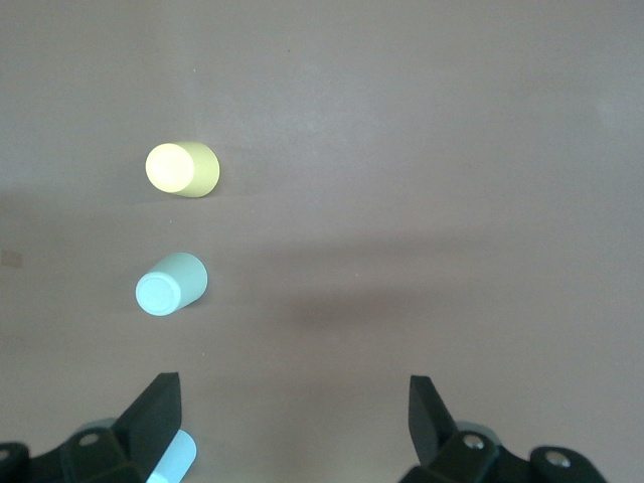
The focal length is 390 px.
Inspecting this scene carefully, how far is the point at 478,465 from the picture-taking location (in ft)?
0.314

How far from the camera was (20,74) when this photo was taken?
0.509 metres

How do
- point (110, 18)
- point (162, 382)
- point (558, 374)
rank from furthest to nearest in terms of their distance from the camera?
point (558, 374) → point (110, 18) → point (162, 382)

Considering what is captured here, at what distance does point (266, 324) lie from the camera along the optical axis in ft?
1.852

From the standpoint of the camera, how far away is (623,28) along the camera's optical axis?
0.498 metres

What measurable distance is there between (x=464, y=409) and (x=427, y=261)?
0.781ft

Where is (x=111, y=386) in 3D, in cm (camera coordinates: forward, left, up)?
(58.2, 32.2, -21.7)

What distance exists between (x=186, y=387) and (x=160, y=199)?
0.282 m

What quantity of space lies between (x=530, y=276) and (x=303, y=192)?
34.3 centimetres

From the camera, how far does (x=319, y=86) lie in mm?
511

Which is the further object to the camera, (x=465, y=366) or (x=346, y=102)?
(x=465, y=366)

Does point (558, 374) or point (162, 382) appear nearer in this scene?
point (162, 382)

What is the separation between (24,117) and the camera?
51.8cm

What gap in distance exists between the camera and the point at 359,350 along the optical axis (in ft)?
1.870

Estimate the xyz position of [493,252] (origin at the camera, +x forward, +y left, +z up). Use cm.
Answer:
(54.6, -23.8, -1.3)

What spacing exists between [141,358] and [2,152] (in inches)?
13.48

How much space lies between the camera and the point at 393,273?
1.808ft
